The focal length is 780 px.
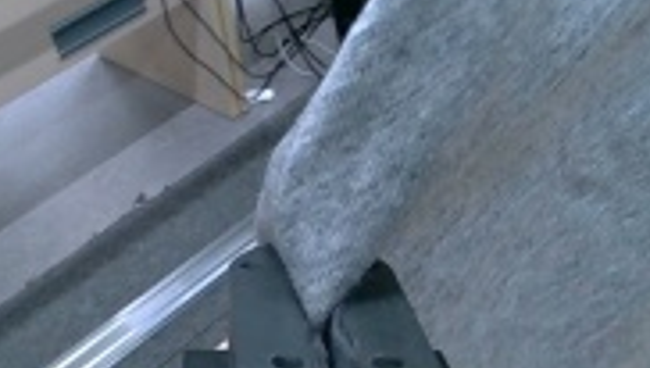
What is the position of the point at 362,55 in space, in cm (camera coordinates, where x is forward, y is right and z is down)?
(10.0, 0.4, -1.6)

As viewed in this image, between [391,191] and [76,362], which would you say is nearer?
[391,191]

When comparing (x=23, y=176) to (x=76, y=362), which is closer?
(x=76, y=362)

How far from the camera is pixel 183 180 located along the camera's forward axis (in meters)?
1.658

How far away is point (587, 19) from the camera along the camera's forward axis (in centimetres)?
13.3

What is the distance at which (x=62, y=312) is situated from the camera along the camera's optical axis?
1.391m

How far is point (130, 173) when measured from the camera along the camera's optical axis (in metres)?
1.696

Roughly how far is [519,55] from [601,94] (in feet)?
0.160

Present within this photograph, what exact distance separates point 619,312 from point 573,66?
2.65 inches

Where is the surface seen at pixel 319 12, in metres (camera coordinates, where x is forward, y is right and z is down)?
(2.153, -0.023, -0.455)

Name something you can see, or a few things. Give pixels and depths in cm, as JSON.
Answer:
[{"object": "grey beanie", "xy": [608, 105], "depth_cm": 16.3}]

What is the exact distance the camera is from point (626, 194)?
0.563 ft

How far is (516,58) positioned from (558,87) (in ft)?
0.086

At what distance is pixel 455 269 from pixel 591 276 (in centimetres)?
3.7

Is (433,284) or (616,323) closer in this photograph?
(433,284)

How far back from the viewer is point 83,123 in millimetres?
1875

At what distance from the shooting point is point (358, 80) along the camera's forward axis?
0.101 metres

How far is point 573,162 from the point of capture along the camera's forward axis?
0.163 metres
